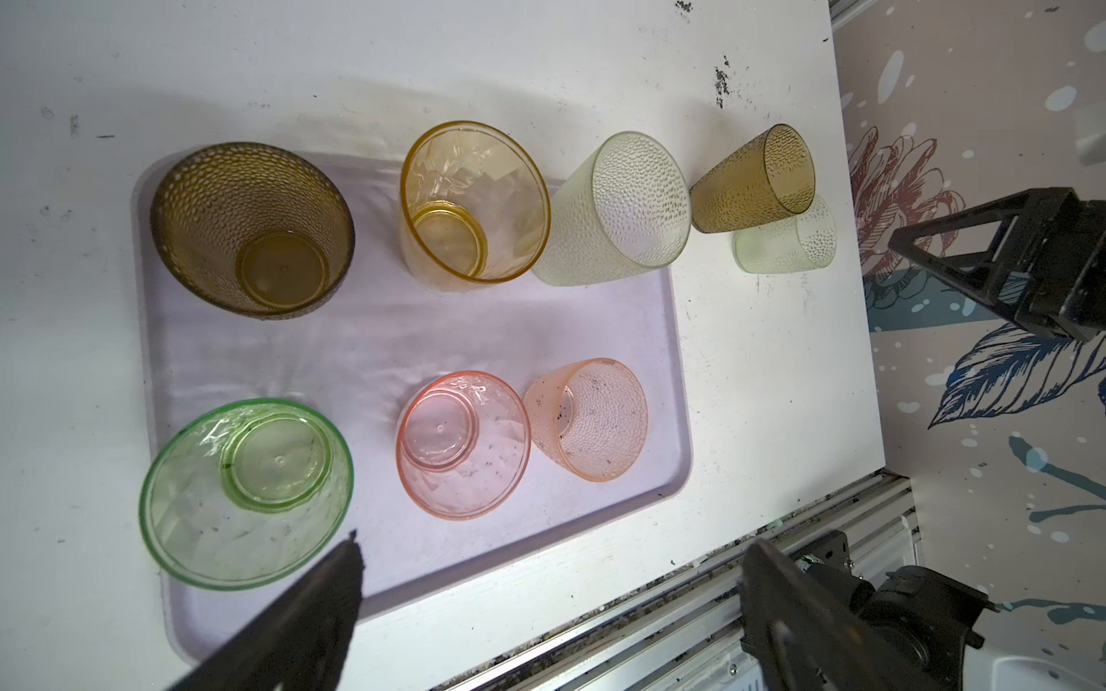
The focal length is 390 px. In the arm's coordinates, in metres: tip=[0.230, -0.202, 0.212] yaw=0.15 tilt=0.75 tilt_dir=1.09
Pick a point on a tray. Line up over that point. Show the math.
Tray: pixel (351, 358)
Going straight down, the gripper lands at: (408, 450)
Offset right in the image ~ -0.037 m
Offset up in the image ~ 0.057 m
Image right, in the arm's axes = (cos(yaw), sin(yaw)) = (cos(0.15), sin(0.15)) = (0.989, 0.149)
Image up, in the arm's axes = (-sin(yaw), cos(yaw)) = (-0.149, 0.989)
Move = offset right * image right + offset up * image up = -0.037 * (0.989, 0.149) + 0.057 * (-0.149, 0.989) = (-0.045, 0.051) m
New position = tip + move = (0.230, -0.202) + (-0.045, 0.051) = (0.185, -0.151) m
Distance to move = sqrt((-0.045)**2 + 0.051**2) = 0.068 m
Already lined up (within 0.02 m)? 0.068 >= 0.02, so no
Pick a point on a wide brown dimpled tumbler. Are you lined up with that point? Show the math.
Wide brown dimpled tumbler: pixel (758, 188)
Going straight down, the gripper lands at: (408, 450)
Offset right in the image ~ 0.266 m
Offset up in the image ~ 0.199 m
Image right, in the arm's axes = (cos(yaw), sin(yaw)) = (cos(0.15), sin(0.15)) = (0.989, 0.149)
Image up, in the arm's axes = (-sin(yaw), cos(yaw)) = (-0.149, 0.989)
Move = offset right * image right + offset up * image up = 0.266 * (0.989, 0.149) + 0.199 * (-0.149, 0.989) = (0.233, 0.236) m
New position = tip + move = (0.230, -0.202) + (0.233, 0.236) = (0.463, 0.034) m
Distance to move = sqrt(0.233**2 + 0.236**2) = 0.332 m
Lined up (within 0.02 m)? 0.332 >= 0.02, so no
